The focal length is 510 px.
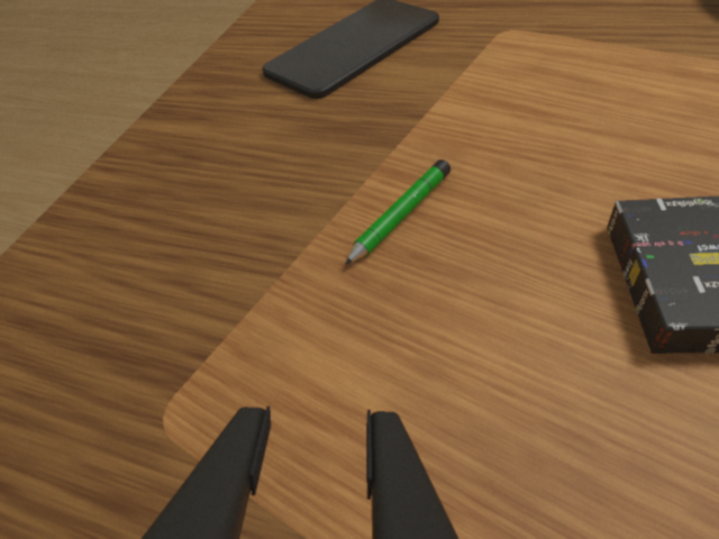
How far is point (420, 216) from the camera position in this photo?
29.8cm

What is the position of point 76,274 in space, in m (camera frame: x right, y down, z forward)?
(-0.166, 0.003, 0.302)

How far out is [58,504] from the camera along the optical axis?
0.214 m

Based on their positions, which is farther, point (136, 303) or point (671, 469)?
point (136, 303)

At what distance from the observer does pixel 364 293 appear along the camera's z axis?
0.266 metres

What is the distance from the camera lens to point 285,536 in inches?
7.69

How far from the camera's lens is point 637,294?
0.237 meters

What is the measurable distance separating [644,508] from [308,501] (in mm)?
125

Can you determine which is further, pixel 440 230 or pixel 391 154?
pixel 391 154

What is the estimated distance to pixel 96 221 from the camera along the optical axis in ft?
1.088

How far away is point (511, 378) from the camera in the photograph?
0.740ft

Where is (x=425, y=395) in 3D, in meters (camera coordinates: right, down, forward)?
(0.029, 0.056, 0.225)

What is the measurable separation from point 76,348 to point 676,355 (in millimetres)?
288

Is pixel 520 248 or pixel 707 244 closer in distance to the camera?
pixel 707 244

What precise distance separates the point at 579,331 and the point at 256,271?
0.553 ft

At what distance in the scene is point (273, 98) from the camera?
0.404 meters

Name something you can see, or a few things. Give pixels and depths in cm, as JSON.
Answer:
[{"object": "phone", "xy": [349, 47], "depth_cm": 42.6}, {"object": "pen", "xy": [398, 211], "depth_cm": 28.9}]

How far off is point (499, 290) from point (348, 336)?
79 mm
